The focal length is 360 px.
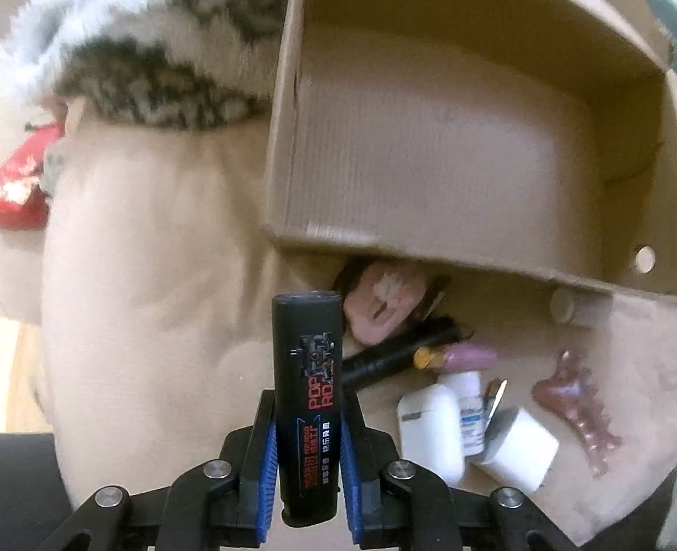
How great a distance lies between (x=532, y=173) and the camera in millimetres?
247

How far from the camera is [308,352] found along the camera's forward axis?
8.9cm

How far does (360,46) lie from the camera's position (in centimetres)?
23.1

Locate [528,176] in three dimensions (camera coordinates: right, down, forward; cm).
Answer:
(15.0, -8.0, 24.7)

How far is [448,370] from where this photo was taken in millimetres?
187

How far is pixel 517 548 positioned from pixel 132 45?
0.30 meters

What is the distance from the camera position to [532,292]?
23.3 centimetres

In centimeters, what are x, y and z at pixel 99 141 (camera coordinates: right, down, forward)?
(-18.9, -11.4, 22.9)

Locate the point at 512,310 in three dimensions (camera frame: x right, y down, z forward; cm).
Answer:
(12.1, 2.2, 22.7)

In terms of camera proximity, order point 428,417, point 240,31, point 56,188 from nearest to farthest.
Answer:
point 428,417 < point 240,31 < point 56,188

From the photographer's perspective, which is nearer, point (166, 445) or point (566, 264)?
point (166, 445)

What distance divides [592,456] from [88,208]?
425 millimetres

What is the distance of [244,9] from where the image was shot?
190 millimetres

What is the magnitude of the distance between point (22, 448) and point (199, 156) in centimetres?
24.3

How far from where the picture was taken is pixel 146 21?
0.18 meters

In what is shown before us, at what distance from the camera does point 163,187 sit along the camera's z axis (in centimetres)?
22.0

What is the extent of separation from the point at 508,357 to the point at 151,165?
28.1cm

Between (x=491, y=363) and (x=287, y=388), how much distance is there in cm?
15.3

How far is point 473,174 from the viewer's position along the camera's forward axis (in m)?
0.24

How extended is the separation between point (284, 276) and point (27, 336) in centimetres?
59.9

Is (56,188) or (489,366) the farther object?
(56,188)

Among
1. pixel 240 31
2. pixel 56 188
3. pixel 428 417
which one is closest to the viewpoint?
pixel 428 417

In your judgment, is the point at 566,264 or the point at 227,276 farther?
the point at 566,264
